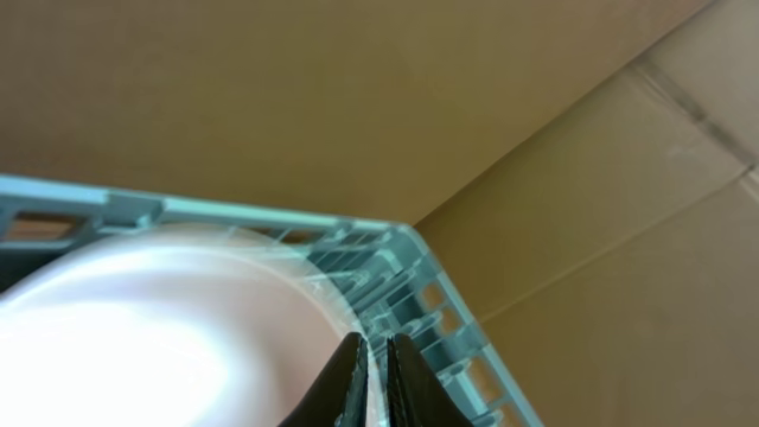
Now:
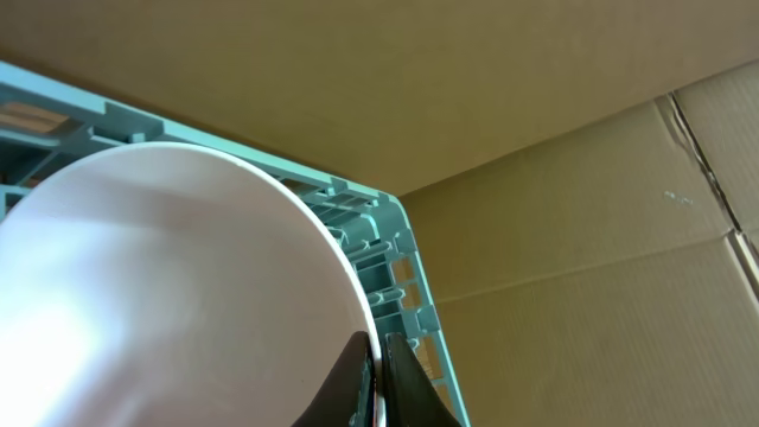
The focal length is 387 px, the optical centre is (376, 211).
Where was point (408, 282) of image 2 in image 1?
[441, 306]
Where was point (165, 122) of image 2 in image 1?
[165, 200]
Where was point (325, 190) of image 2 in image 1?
[333, 234]
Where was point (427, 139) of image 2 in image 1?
[418, 163]
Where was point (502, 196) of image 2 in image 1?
[508, 200]
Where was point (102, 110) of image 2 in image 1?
[105, 201]
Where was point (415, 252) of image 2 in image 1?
[438, 274]
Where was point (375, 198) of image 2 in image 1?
[385, 231]
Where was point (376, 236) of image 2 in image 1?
[397, 269]
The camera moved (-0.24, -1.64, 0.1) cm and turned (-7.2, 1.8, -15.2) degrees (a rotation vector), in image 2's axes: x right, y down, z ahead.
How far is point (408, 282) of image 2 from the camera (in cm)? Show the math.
In image 1: (441, 306)
Lens distortion: small
With the camera's turn undone = (441, 306) rotated by (7.2, -1.8, 15.2) degrees = (407, 268)
Shift in y = 268 − 282 = -14 px
Pixels from centre = 268 − 211 = 57 px
Depth = (focal length × move down − pixels from centre × move ahead) / shift = (387 × (-1.64) − 57 × 0.1) / (-14) = (-634.68 − 5.7) / (-14) = -640.38 / (-14) = 45.7 cm
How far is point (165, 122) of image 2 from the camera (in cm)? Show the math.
In image 1: (165, 200)
Lens distortion: small
With the camera's turn undone = (165, 200) rotated by (7.2, -1.8, 15.2) degrees = (162, 92)
Shift in y = 92 − 122 = -30 px
Pixels from centre = 92 − 211 = -119 px
Depth = (focal length × move down − pixels from centre × move ahead) / shift = (387 × (-1.64) − (-119) × 0.1) / (-30) = (-634.68 − (-11.9)) / (-30) = -622.78 / (-30) = 20.8 cm
